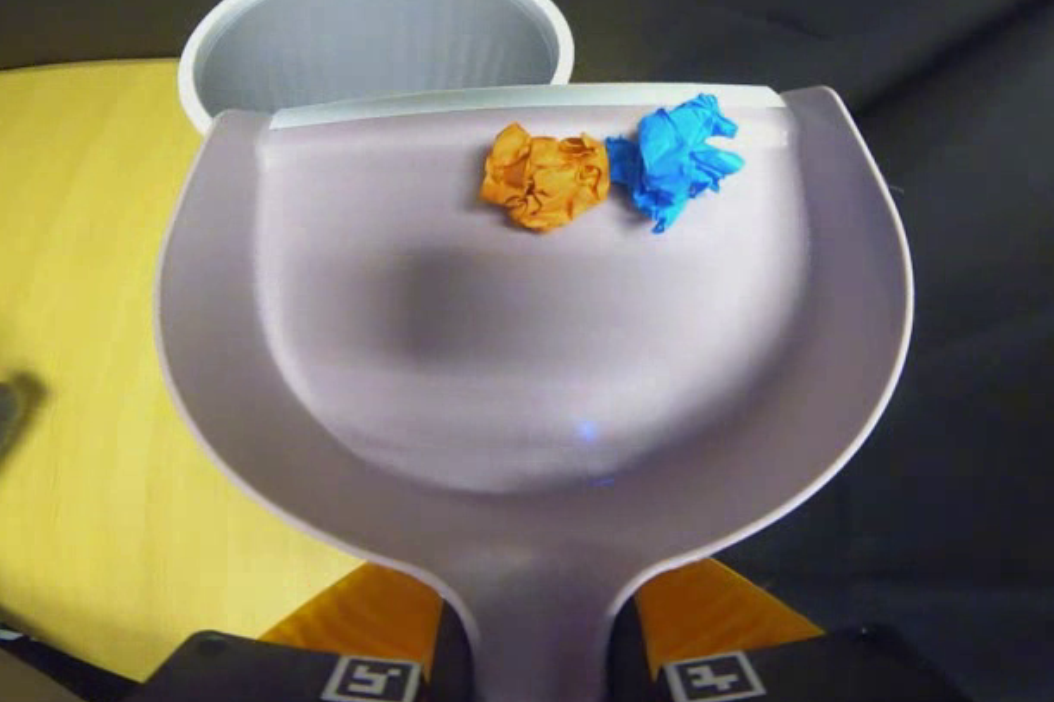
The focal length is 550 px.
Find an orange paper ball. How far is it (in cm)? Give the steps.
Pixel: (544, 176)
Opposite edges: (483, 171), (609, 190)
Apparent size = sqrt((609 - 483)**2 + (190 - 171)**2) = 127 px
Actual size ~ 4.0 cm
Distance = focal length * actual size / apparent size = 550 * 4.0 / 127 = 17.3 cm
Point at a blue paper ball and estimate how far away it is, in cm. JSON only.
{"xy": [673, 157], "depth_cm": 16.6}
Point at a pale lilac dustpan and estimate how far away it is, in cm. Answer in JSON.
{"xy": [532, 340], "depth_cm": 16.5}
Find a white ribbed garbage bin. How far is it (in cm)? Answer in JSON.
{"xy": [376, 30], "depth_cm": 35.4}
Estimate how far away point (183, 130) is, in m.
0.46
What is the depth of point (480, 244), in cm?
17.3
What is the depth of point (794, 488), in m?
0.11
